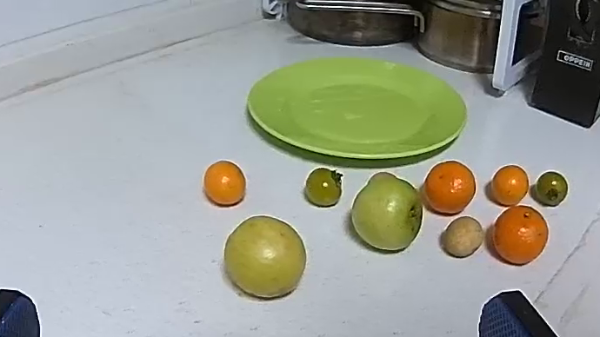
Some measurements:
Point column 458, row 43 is 3.4cm above the counter.
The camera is 25.2cm above the counter.
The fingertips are 15.6cm off the counter.
